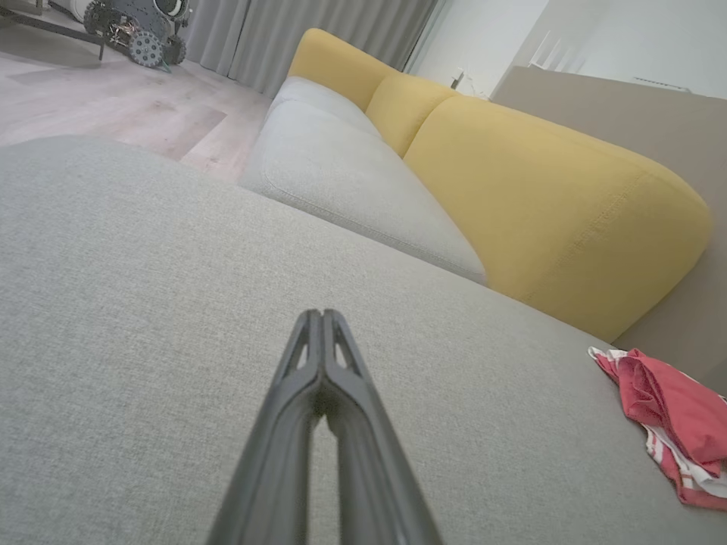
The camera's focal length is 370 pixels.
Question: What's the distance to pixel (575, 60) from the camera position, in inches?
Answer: About 72.8in.

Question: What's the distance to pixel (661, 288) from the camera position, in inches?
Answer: About 32.9in.

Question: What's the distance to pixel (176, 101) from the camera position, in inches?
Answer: About 76.7in.

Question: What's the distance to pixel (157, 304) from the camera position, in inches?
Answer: About 9.4in.

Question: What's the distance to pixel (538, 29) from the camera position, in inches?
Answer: About 69.7in.

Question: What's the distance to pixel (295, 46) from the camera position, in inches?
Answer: About 128.2in.

